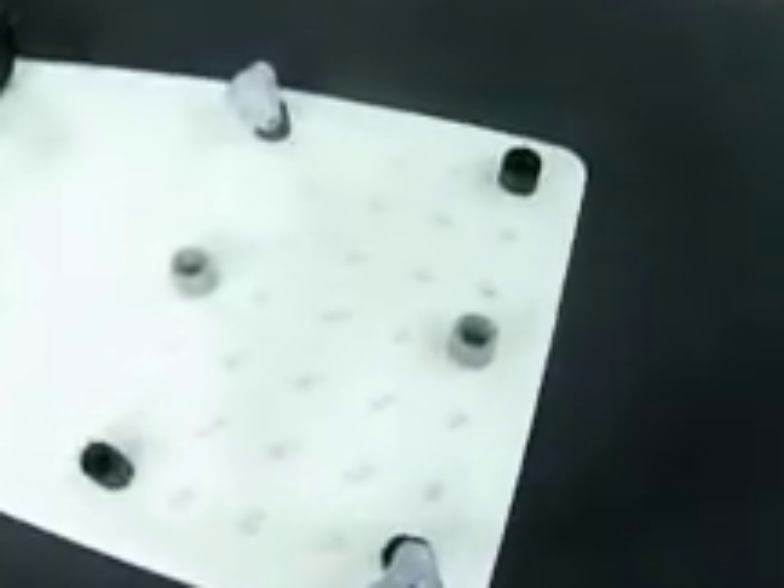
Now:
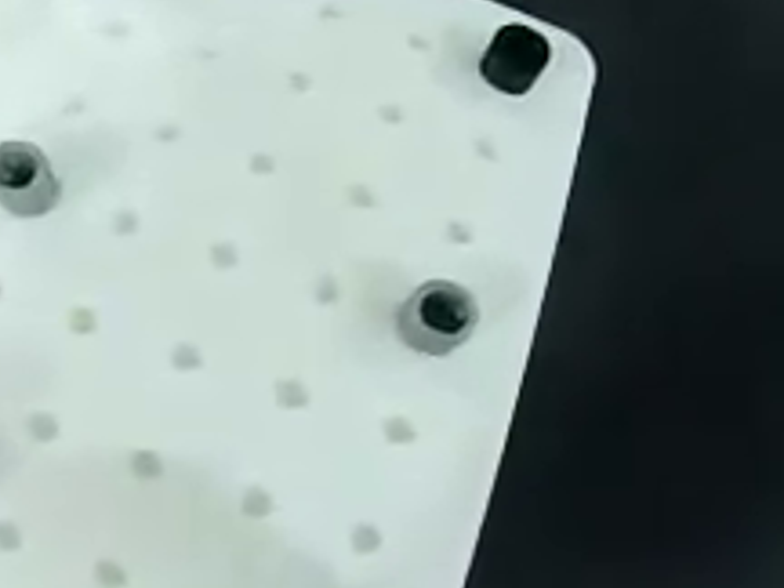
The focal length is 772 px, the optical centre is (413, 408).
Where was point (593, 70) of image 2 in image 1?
[584, 173]
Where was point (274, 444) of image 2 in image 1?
[367, 433]
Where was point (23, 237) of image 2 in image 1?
[193, 310]
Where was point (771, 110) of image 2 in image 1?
[739, 181]
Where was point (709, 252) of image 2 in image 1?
[690, 290]
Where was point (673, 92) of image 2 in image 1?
[654, 180]
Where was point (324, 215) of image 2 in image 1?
[397, 287]
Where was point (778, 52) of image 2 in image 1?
[745, 135]
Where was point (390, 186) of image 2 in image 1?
[440, 265]
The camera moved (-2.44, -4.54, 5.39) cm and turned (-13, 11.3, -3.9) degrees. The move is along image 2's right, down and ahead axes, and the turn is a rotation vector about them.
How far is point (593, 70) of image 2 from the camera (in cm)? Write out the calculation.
Match in image 1: (584, 173)
Lens distortion: too large to triangulate
Estimated depth ≈ 16.0 cm
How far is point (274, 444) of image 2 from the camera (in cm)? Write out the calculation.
Match in image 1: (367, 433)
Lens distortion: small
Without the rotation = (367, 433) rotated by (13, -11.3, 3.9) degrees = (212, 245)
Parallax in y = 245 - 444 = -199 px
Pixels from centre = 245 - 408 = -163 px
Depth = (focal length * move down - pixels from centre * move ahead) / parallax = (772 * (-4.54) - (-163) * 5.39) / (-199) = (-3504.88 - (-878.57)) / (-199) = -2626.31 / (-199) = 13.2 cm
